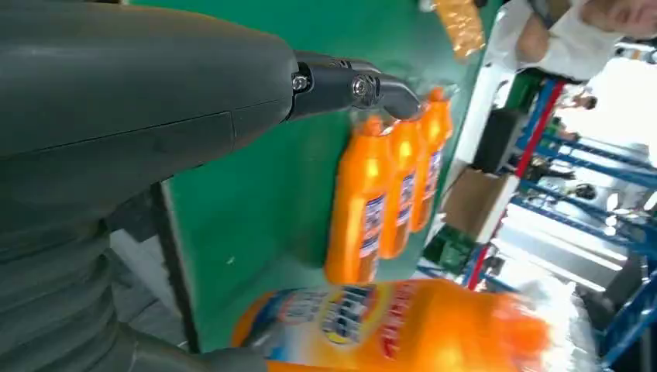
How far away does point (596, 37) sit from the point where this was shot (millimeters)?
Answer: 984 millimetres.
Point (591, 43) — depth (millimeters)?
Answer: 996 millimetres.
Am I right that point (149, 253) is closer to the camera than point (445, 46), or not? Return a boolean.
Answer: False
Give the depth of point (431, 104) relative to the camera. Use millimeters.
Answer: 558 millimetres.
